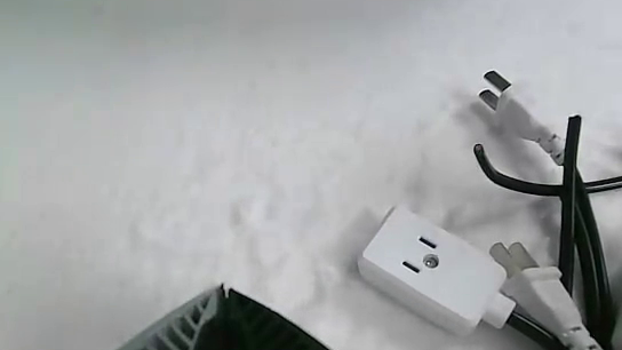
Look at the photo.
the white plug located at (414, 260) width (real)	3.4 cm
